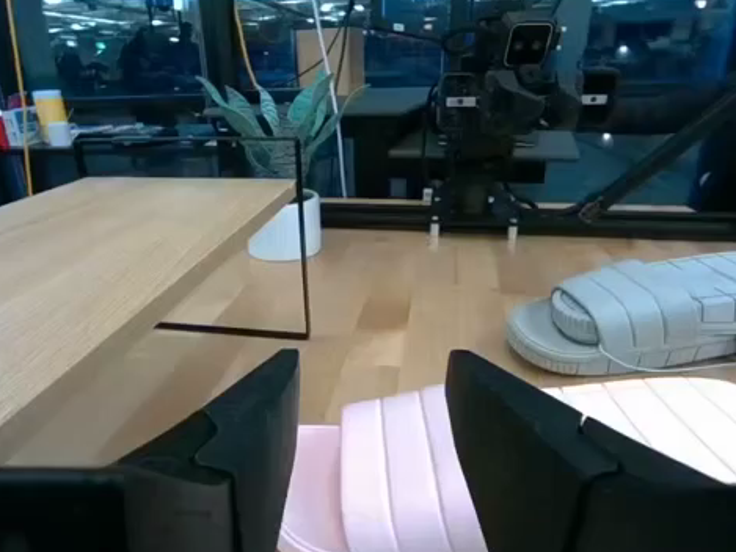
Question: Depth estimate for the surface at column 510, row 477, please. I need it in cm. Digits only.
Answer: 7.6

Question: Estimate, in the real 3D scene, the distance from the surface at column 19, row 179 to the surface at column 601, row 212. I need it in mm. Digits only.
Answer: 2386

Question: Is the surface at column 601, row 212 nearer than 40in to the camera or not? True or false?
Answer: true

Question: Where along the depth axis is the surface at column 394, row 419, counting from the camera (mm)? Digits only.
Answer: 272

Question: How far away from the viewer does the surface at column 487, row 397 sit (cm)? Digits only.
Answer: 8.4

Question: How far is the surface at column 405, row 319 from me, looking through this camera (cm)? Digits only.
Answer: 50.2

